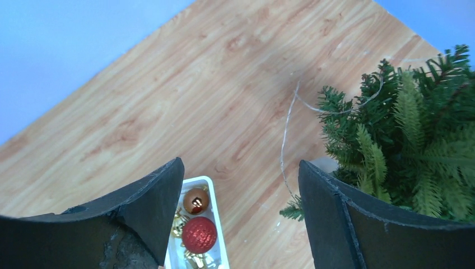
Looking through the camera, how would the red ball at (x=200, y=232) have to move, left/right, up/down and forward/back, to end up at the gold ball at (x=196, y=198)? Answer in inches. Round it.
1 inch to the left, 2 inches up and 2 inches forward

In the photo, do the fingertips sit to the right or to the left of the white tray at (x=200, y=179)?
right

